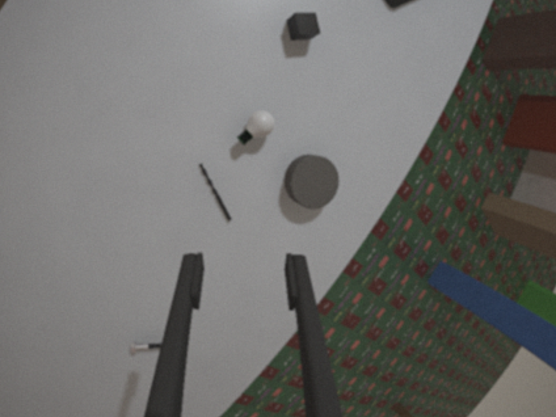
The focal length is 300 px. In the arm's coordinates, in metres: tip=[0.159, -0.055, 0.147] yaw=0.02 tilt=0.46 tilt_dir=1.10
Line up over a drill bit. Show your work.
Drill bit: pixel (215, 193)
Spot straight below the gripper: (204, 190)
Gap right in the picture: about 0.012 m
Gap up in the picture: about -0.002 m
Picture right, in the arm's axes = (cos(yaw), sin(yaw)) = (cos(0.02), sin(0.02)) = (1.000, 0.020)
Picture up, in the arm's axes = (-sin(yaw), cos(yaw)) = (-0.020, 1.000)
Move = gap right * picture right + gap up * picture up = 0.012 * (1.000, 0.020) + (-0.002) * (-0.020, 1.000) = (0.012, -0.002) m
Target = tip + move = (0.159, -0.055) + (0.012, -0.002) = (0.171, -0.057) m
Length of the move = sqrt(0.012^2 + (-0.002)^2) = 0.012 m
Lined up before moving (within 0.02 m)? 0.012 < 0.02, so yes
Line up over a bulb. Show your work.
Bulb: pixel (257, 126)
Spot straight below the gripper: (204, 190)
Gap right in the picture: about 0.049 m
Gap up in the picture: about 0.065 m
Picture right, in the arm's axes = (cos(yaw), sin(yaw)) = (cos(0.02), sin(0.02)) = (1.000, 0.020)
Picture up, in the arm's axes = (-sin(yaw), cos(yaw)) = (-0.020, 1.000)
Move = gap right * picture right + gap up * picture up = 0.049 * (1.000, 0.020) + 0.065 * (-0.020, 1.000) = (0.048, 0.066) m
Target = tip + move = (0.159, -0.055) + (0.048, 0.066) = (0.207, 0.011) m
Length of the move = sqrt(0.048^2 + 0.066^2) = 0.082 m
Lined up before moving (within 0.02 m)? 0.082 >= 0.02, so no
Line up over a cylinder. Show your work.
Cylinder: pixel (311, 181)
Spot straight below the gripper: (204, 190)
Gap right in the picture: about 0.109 m
Gap up in the picture: about 0.011 m
Picture right, in the arm's axes = (cos(yaw), sin(yaw)) = (cos(0.02), sin(0.02)) = (1.000, 0.020)
Picture up, in the arm's axes = (-sin(yaw), cos(yaw)) = (-0.020, 1.000)
Move = gap right * picture right + gap up * picture up = 0.109 * (1.000, 0.020) + 0.011 * (-0.020, 1.000) = (0.109, 0.013) m
Target = tip + move = (0.159, -0.055) + (0.109, 0.013) = (0.268, -0.042) m
Length of the move = sqrt(0.109^2 + 0.013^2) = 0.110 m
Lined up before moving (within 0.02 m)? 0.110 >= 0.02, so no
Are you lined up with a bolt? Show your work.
Bolt: pixel (143, 346)
Spot straight below the gripper: (204, 190)
Gap right in the picture: about -0.084 m
Gap up in the picture: about -0.182 m
Picture right, in the arm's axes = (cos(yaw), sin(yaw)) = (cos(0.02), sin(0.02)) = (1.000, 0.020)
Picture up, in the arm's axes = (-sin(yaw), cos(yaw)) = (-0.020, 1.000)
Move = gap right * picture right + gap up * picture up = -0.084 * (1.000, 0.020) + (-0.182) * (-0.020, 1.000) = (-0.080, -0.184) m
Target = tip + move = (0.159, -0.055) + (-0.080, -0.184) = (0.079, -0.239) m
Length of the move = sqrt((-0.080)^2 + (-0.184)^2) = 0.201 m
Lined up (within 0.02 m)? 0.201 >= 0.02, so no
